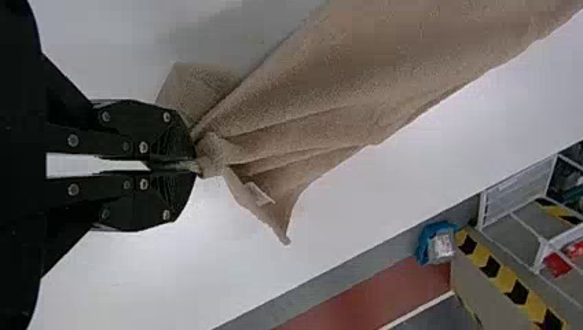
[request] Give the 3D distance separating the spot at (95,308) and the small tag at pixel (259,194). In millimetres, please. Digits only.
[reply] 252
[request] dist the spot at (486,134) to the spot at (211,279), in millimetres? Digits only.
[reply] 414
[request] What's the front-to-back distance from the small tag at pixel (259,194) to the spot at (457,117), relative to the camera, in millimetres? Digits only.
[reply] 98
[request] how far is it the spot at (176,305) to the spot at (92,167)
In millimetres, please. Digits only.
[reply] 221
[request] Between the spot at (459,153) and the spot at (457,117), how far is it, in millimetres? Digits only.
[reply] 62
[request] Need depth of the spot at (459,153) from the camera. In millimetres, please. Digits only.
[reply] 409
